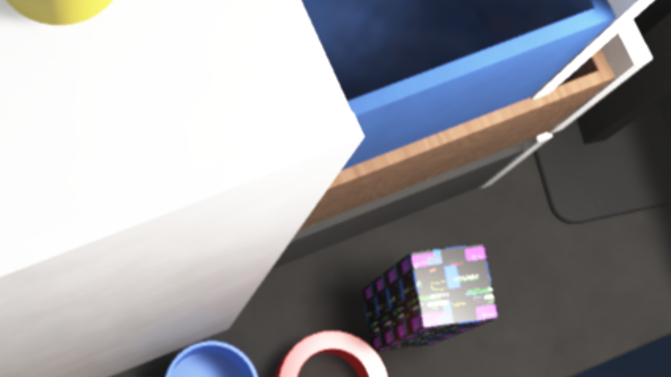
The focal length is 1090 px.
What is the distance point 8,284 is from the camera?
1.503 feet

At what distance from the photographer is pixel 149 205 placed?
454 millimetres

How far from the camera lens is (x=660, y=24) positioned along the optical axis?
1.04 metres

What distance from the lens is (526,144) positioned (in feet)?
2.93

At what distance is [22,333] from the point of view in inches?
23.56

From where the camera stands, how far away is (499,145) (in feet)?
2.69

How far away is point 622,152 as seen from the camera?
1236mm
